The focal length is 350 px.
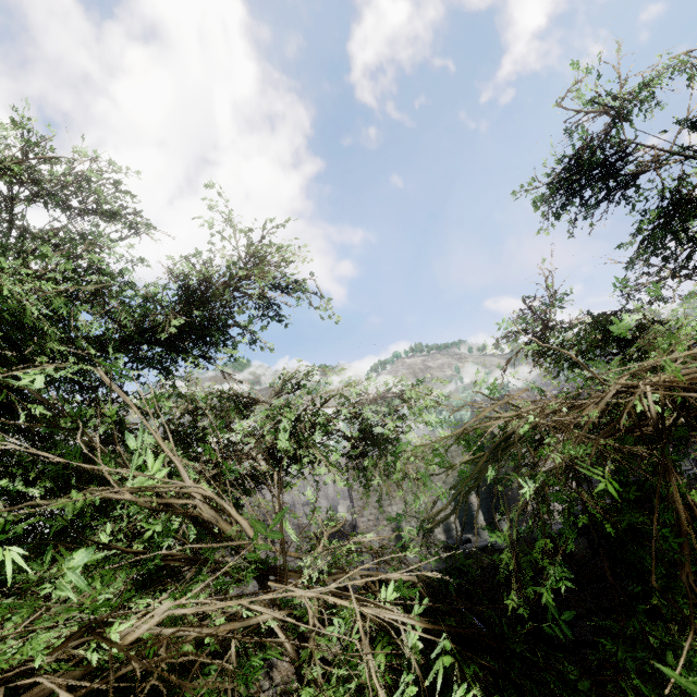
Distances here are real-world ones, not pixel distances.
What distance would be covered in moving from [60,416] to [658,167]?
25.1ft

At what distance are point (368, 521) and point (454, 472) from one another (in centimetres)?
729

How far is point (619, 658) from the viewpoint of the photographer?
2.83 ft

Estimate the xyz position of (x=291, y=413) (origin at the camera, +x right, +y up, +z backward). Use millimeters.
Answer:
(-642, -727, -3912)

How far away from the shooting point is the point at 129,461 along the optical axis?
412 centimetres

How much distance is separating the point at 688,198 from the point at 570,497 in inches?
184

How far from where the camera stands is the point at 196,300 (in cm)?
433

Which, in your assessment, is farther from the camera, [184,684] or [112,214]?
[112,214]

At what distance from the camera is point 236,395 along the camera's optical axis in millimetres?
7766

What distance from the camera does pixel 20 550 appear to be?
1129mm

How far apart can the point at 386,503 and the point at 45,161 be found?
83.7ft

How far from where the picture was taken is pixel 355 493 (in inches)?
974

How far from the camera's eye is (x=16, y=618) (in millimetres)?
1258

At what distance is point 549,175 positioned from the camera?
4.31m

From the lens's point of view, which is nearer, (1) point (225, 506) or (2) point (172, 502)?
(1) point (225, 506)

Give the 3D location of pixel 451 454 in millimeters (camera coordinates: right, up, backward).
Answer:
(7780, -8027, -26344)

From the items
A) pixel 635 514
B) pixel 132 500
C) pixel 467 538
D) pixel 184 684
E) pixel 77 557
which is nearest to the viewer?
pixel 184 684

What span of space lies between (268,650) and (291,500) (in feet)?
250

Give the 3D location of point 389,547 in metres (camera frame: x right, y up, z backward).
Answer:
(0.22, -1.07, -1.88)

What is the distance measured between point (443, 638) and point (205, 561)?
1.13 m

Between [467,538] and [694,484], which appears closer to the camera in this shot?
[467,538]

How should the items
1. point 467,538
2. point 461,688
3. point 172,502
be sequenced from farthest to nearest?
point 467,538 → point 172,502 → point 461,688

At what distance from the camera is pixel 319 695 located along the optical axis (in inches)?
44.5
